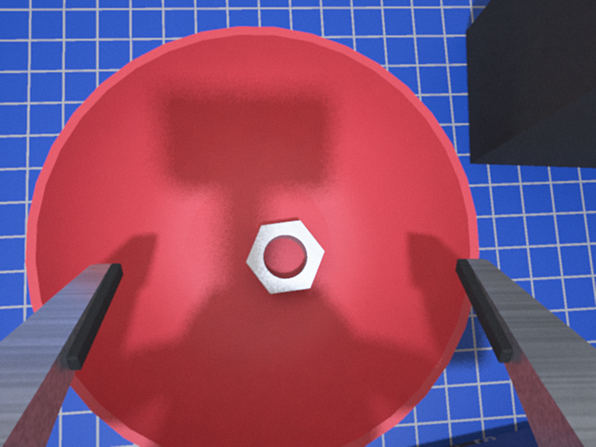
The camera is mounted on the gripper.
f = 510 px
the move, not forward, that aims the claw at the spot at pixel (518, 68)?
8.2cm to the right and 3.3cm up should do it.
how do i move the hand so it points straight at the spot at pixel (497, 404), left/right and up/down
About 8.4cm to the right and 9.0cm down.
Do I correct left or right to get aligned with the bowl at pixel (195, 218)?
Left, I think.
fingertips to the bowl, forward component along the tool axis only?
6.5cm from the fingertips.
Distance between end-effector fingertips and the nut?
Around 5.7cm to the nut.
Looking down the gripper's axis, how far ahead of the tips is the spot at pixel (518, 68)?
7.1cm ahead.
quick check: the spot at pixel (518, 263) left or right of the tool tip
Confirmed: right.
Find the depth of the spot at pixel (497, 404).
The camera is 20.6cm from the spot at pixel (497, 404).
